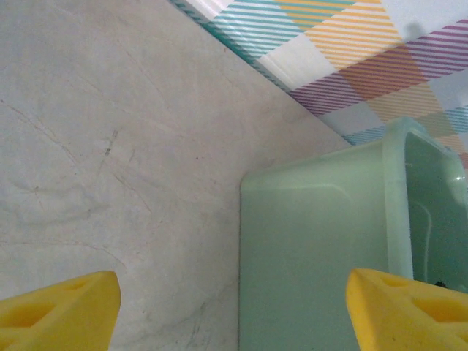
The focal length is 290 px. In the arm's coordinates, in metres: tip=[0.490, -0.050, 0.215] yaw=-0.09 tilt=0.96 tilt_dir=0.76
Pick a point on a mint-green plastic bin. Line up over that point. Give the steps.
Mint-green plastic bin: pixel (379, 205)
Where the gripper would land: (67, 257)
Gap right in the image: about 0.163 m
Gap up in the image: about 0.039 m
Image right, in the arm's axes = (cos(yaw), sin(yaw)) = (cos(-0.09), sin(-0.09)) = (0.996, -0.090)
Image up, in the arm's axes = (-sin(yaw), cos(yaw)) = (0.090, 0.996)
Move = gap right * image right + gap up * image up = 0.163 * (0.996, -0.090) + 0.039 * (0.090, 0.996) = (0.166, 0.024) m
Target = tip + move = (0.490, -0.050) + (0.166, 0.024) = (0.656, -0.026) m
Distance to move = sqrt(0.166^2 + 0.024^2) = 0.168 m
Already lined up (within 0.02 m)? 0.168 >= 0.02, so no
